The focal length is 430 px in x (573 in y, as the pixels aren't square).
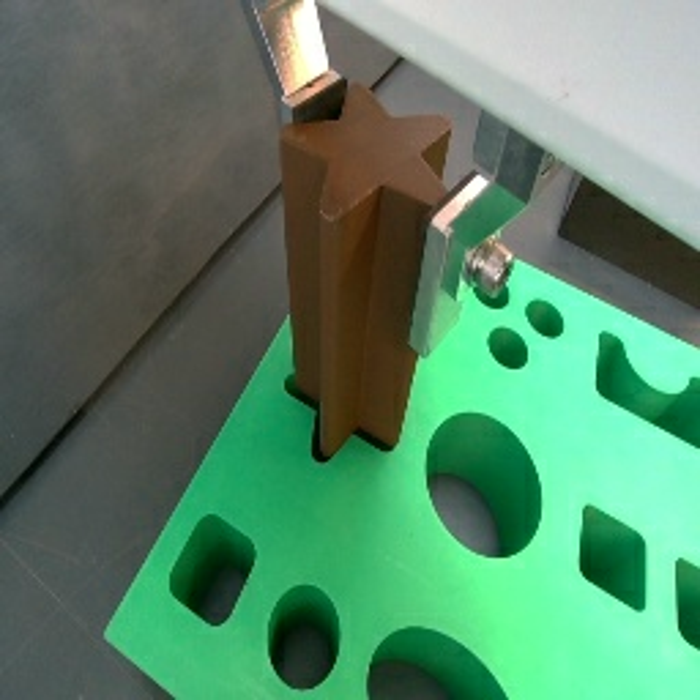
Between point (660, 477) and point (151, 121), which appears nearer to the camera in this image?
point (660, 477)

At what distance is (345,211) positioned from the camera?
4.77 inches

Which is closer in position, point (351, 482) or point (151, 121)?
point (351, 482)

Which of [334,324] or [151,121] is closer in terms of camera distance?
[334,324]

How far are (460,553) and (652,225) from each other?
26.9cm

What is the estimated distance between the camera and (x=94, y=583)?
20.5 cm

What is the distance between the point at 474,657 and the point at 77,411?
8.89 inches

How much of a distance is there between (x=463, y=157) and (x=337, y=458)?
0.979 ft

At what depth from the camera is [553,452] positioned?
0.201 m

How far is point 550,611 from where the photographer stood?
0.550ft

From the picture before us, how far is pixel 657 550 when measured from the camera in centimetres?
18.3

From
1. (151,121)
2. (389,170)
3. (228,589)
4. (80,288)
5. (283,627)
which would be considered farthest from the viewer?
(151,121)

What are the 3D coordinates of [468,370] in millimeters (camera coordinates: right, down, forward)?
(65, 7, 220)

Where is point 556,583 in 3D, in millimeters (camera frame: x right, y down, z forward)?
(87, 70, 173)

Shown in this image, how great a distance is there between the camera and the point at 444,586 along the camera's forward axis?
169mm

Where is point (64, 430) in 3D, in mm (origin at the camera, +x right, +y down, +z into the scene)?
(-158, 33, 241)

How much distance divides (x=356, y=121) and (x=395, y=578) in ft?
0.420

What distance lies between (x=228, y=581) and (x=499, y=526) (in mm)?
141

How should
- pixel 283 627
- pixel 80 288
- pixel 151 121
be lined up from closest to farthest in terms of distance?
pixel 283 627 → pixel 80 288 → pixel 151 121

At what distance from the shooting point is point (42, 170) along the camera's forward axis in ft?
0.764

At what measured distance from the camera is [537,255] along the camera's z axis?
34.7 cm

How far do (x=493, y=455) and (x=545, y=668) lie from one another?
78 mm

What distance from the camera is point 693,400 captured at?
0.239m
